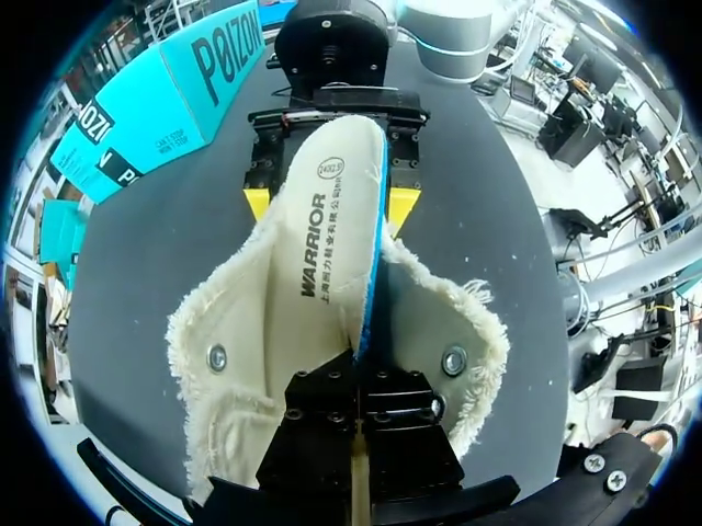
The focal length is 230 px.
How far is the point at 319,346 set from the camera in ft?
0.360

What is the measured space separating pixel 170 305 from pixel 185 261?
0.042 metres

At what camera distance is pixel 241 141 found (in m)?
0.206

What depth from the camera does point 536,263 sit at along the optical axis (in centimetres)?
17.1

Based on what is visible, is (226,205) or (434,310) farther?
(226,205)

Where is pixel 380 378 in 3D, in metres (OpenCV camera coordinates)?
(0.008, 0.041, 0.080)

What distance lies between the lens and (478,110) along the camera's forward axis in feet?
0.806

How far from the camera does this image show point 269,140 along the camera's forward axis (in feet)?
0.462

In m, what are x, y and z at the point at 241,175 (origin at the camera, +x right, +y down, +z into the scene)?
(-0.112, -0.090, 0.191)

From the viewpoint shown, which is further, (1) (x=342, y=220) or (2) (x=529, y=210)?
(2) (x=529, y=210)

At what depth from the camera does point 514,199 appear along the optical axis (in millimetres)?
193

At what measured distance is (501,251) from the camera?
0.173 metres

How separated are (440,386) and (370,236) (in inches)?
2.77

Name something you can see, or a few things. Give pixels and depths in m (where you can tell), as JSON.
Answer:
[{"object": "insole", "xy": [329, 236], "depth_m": 0.112}, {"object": "metal eyelet", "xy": [218, 355]}]

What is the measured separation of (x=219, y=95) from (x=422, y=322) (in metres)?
0.340

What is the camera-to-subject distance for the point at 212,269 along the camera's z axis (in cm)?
16.3

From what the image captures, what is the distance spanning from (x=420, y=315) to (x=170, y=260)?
0.215 m
